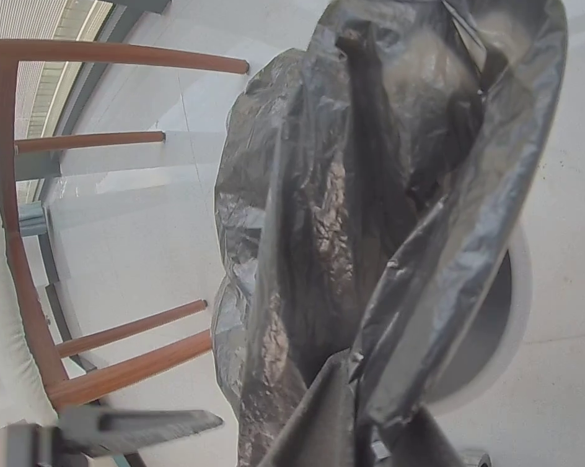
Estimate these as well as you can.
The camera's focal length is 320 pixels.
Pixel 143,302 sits 1082mm from the camera.
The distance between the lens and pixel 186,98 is 696mm.
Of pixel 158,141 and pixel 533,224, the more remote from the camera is pixel 158,141.
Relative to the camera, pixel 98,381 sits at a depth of 326mm.
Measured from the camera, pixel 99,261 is 1337mm away.
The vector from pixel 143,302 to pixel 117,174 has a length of 428mm.
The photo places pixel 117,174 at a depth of 1018mm.
